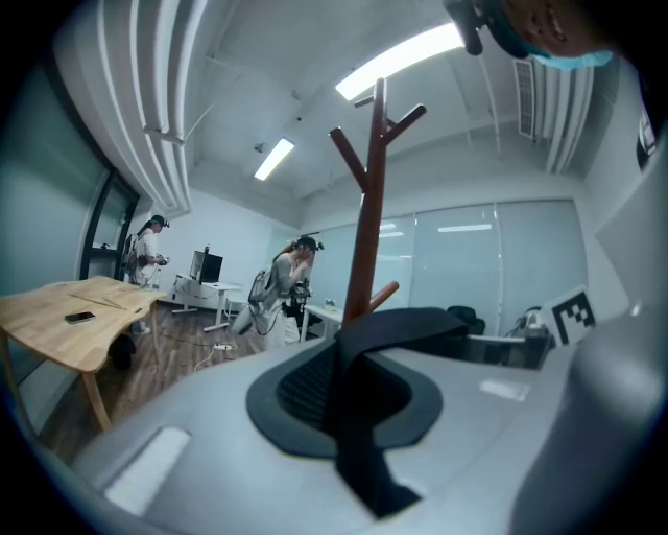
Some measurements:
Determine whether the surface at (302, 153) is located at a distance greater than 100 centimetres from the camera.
Yes
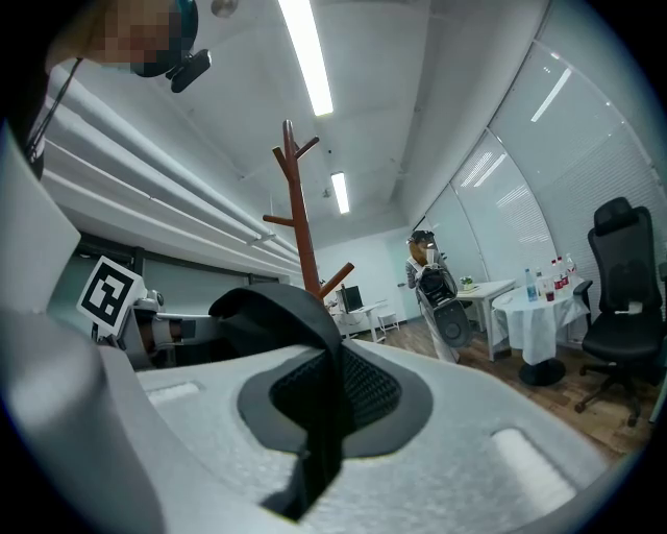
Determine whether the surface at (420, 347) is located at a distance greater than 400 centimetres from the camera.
No
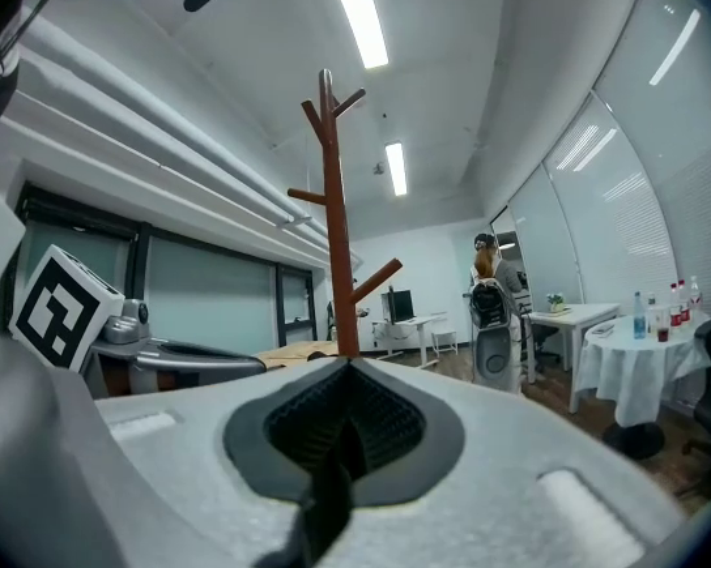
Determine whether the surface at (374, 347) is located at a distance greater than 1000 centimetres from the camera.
No
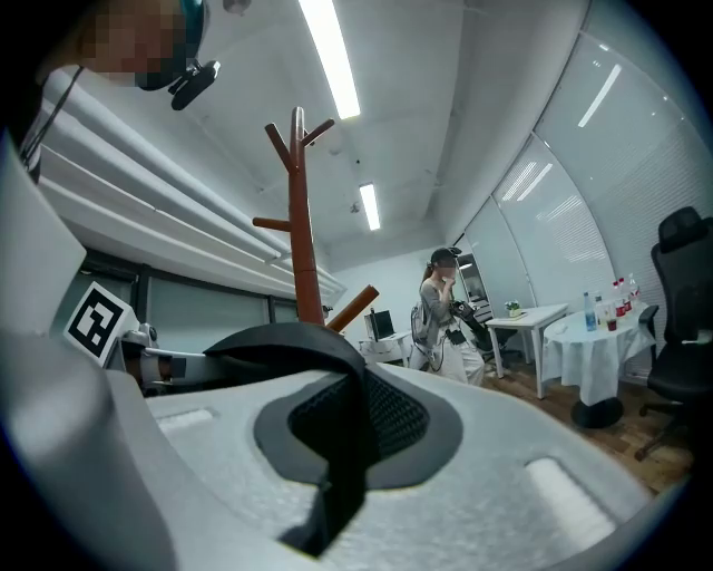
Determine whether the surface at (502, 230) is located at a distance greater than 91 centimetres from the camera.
Yes
